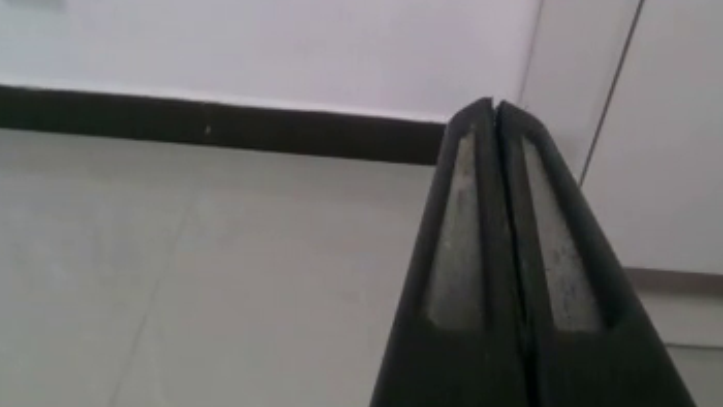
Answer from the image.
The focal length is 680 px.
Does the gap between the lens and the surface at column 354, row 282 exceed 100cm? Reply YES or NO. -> NO
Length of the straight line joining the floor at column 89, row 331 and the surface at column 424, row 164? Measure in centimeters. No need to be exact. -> 45
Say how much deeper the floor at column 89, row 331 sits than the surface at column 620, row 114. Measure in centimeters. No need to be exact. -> 24
